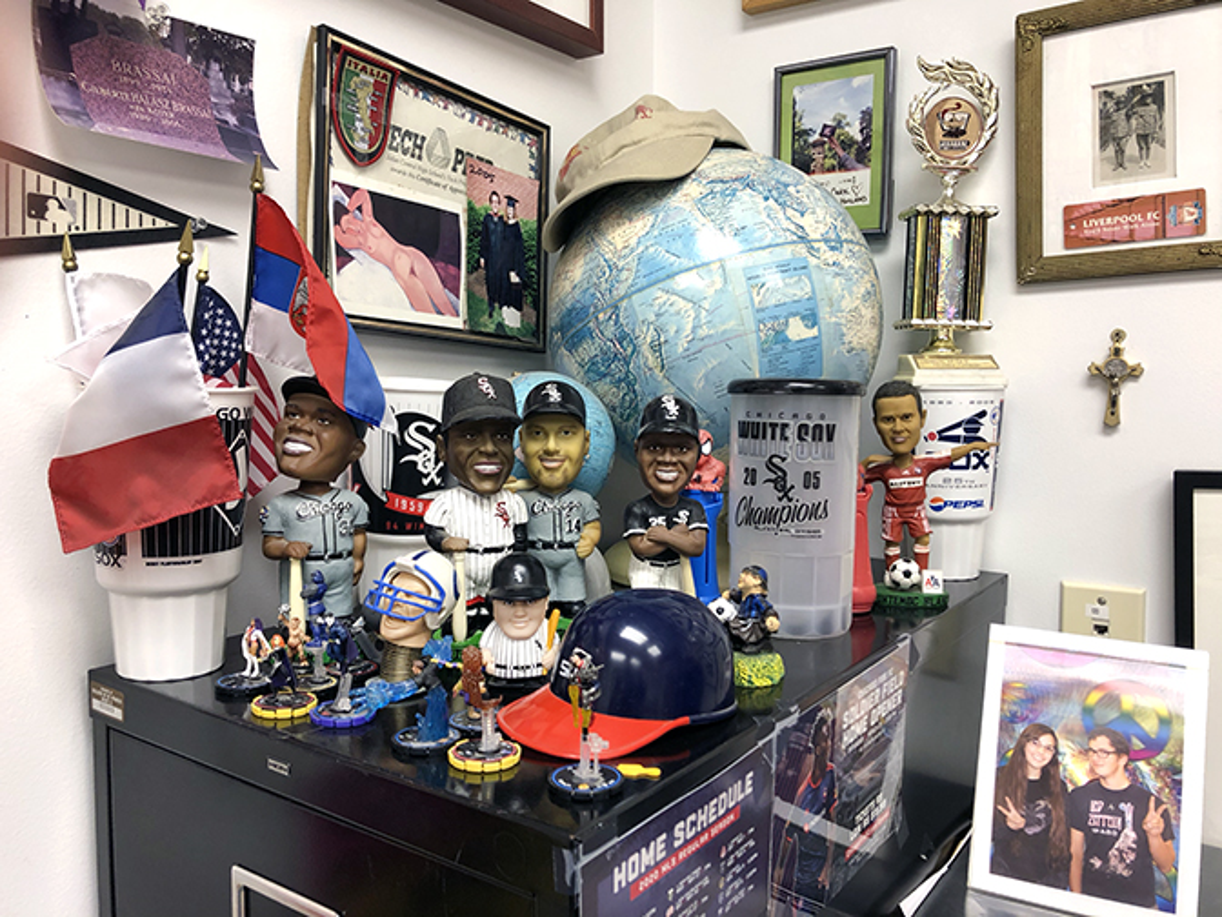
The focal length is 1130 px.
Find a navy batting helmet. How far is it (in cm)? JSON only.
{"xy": [633, 675], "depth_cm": 68.9}
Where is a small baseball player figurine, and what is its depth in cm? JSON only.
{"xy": [479, 488], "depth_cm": 83.2}
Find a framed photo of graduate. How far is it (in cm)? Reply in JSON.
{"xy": [428, 201], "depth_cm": 106.1}
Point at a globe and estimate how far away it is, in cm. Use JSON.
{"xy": [713, 288], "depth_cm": 96.2}
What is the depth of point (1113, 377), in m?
1.108
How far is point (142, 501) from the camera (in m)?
0.736
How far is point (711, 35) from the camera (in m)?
1.371
